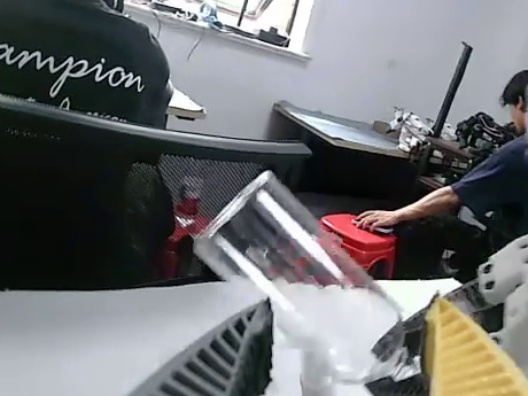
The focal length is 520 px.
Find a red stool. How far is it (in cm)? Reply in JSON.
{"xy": [371, 248], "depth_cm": 177.6}
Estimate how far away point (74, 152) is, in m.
0.52
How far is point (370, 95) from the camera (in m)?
2.81
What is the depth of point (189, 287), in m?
0.63
